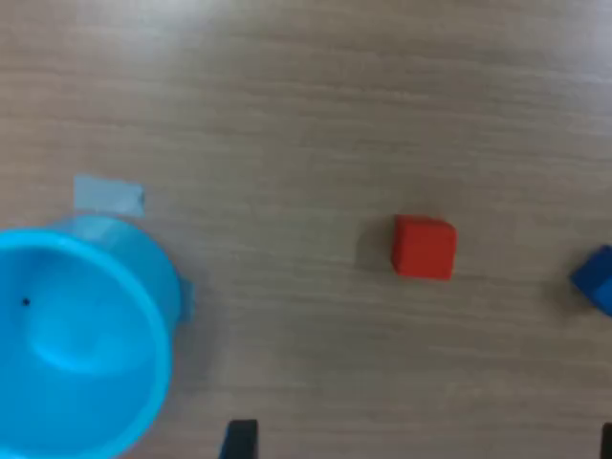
**Question:** Camera-to-surface at (89, 244) range?
(A) 39.5 cm
(B) 69.8 cm
(C) 22.4 cm
**Answer:** C

**Question:** How far is it from the surface at (298, 23) over to the surface at (89, 244)?
(A) 4.1 cm
(B) 14.0 cm
(C) 7.6 cm
(D) 2.2 cm
**Answer:** B

**Question:** Could you work out the distance between the surface at (367, 347) and the surface at (321, 414)?
(A) 9.0 cm
(B) 4.6 cm
**Answer:** B

**Question:** How far does the surface at (367, 347) lie from the point of view of this shot?
(A) 20.5 cm
(B) 31.4 cm
**Answer:** B

**Question:** Please report the distance between the lens and the surface at (391, 263).
(A) 15.2 cm
(B) 30.2 cm
**Answer:** B

**Question:** Which is the more distant of the surface at (298, 23) and the surface at (321, 414)?
(A) the surface at (298, 23)
(B) the surface at (321, 414)
**Answer:** B

**Question:** Find the depth of the surface at (220, 54).
(A) 18.7 cm
(B) 27.9 cm
**Answer:** B

